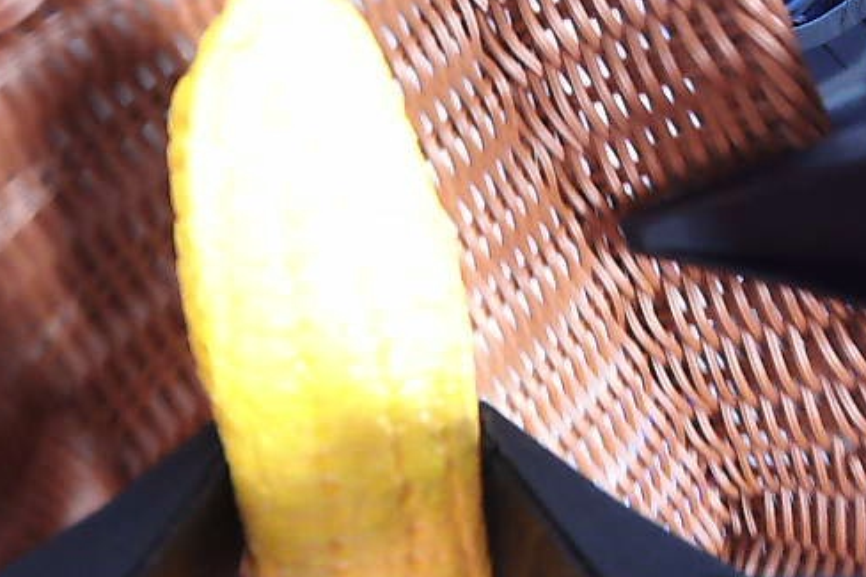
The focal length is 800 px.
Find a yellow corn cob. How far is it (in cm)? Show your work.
Position in the image: (322, 320)
Edges: (196, 359), (470, 318)
Apparent size = √((470 − 196)² + (359 − 318)²) = 277 px
Physical size ≈ 3.9 cm
Depth = focal length × physical size / apparent size = 800 × 3.9 / 277 = 11.3 cm
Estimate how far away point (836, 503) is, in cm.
21.5
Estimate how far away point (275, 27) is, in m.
0.107
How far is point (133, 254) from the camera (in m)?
0.179
